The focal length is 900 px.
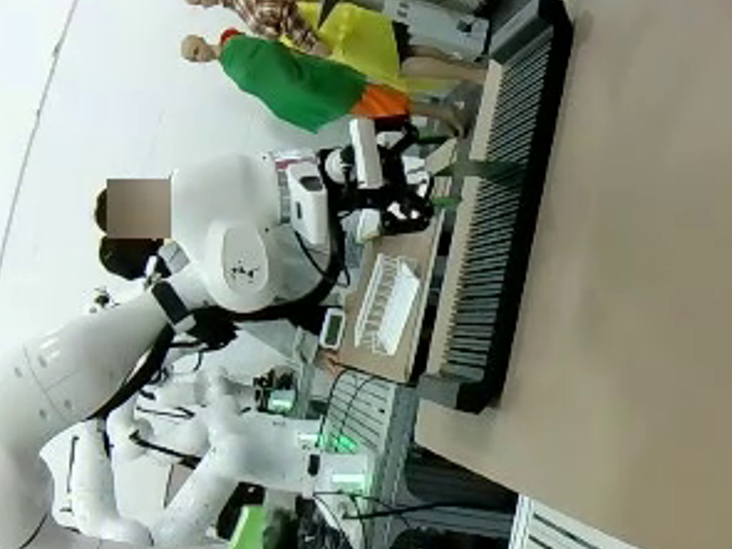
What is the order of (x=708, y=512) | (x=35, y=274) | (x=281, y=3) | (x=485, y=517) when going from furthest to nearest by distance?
1. (x=35, y=274)
2. (x=281, y=3)
3. (x=485, y=517)
4. (x=708, y=512)

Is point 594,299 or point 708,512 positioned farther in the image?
point 594,299

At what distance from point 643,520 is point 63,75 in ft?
17.73

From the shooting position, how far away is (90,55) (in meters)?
5.41

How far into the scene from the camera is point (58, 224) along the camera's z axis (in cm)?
537.9

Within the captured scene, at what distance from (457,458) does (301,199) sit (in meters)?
0.35

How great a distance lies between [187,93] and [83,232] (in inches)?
43.28

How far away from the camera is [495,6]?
5264mm

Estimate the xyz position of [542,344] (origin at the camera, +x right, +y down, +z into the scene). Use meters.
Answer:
(0.173, 0.069, 0.869)

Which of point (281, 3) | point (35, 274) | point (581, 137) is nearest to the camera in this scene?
point (581, 137)

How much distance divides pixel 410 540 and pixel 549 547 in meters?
1.40

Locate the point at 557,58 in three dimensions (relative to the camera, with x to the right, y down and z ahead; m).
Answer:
(0.211, -0.244, 0.970)

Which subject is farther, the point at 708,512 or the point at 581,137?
the point at 581,137

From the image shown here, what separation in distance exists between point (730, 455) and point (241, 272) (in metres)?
0.61

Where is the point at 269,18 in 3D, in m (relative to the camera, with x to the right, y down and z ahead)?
(-0.555, -1.383, 4.741)

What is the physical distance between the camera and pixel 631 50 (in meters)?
0.81

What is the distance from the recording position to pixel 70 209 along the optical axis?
5.40 m

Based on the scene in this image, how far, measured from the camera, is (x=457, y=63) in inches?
206.61

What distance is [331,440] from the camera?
9.098 feet

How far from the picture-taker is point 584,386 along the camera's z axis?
0.75m

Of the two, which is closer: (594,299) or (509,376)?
(594,299)

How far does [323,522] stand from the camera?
226.6cm

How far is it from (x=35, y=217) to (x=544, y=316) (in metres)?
5.00
